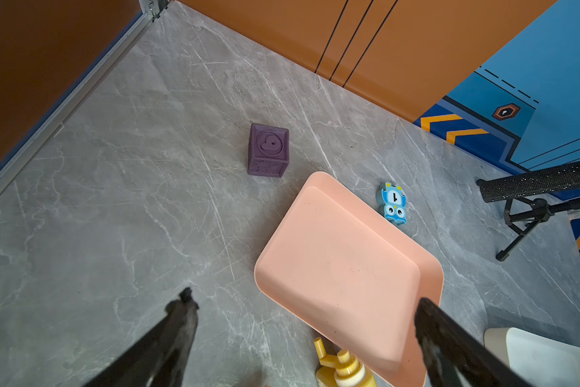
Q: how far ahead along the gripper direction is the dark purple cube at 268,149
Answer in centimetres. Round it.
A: 25 cm
